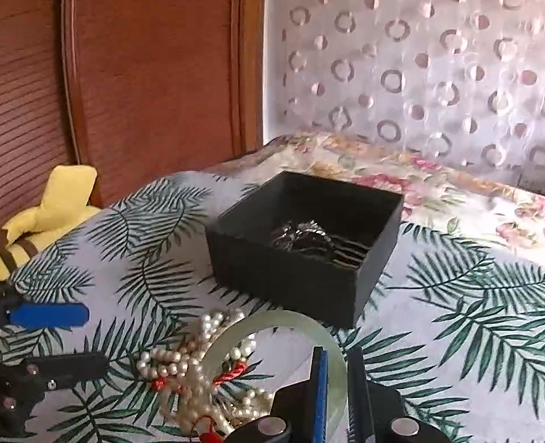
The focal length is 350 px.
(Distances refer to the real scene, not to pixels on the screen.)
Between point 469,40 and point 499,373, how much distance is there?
6.389 feet

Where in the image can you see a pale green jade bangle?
(254, 325)

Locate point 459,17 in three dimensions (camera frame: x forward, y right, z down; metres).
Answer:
(1.473, 0.942, -1.181)

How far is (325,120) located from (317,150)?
0.940 metres

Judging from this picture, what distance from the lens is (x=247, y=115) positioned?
145.8 cm

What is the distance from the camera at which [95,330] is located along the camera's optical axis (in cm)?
25.9

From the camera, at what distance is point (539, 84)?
53.64 inches

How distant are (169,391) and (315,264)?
131mm

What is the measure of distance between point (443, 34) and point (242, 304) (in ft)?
6.426

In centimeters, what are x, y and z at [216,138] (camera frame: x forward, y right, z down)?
(136.0, -23.1, -33.3)

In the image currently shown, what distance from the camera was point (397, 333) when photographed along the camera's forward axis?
23.0 cm

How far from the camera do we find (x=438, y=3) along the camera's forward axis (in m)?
1.499

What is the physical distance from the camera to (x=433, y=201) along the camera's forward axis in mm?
1035

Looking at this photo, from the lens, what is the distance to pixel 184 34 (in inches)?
41.60

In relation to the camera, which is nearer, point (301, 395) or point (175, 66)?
point (301, 395)

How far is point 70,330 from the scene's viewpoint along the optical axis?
0.259 meters

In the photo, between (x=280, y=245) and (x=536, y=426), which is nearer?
(x=536, y=426)

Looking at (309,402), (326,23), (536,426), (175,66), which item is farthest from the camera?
(326,23)
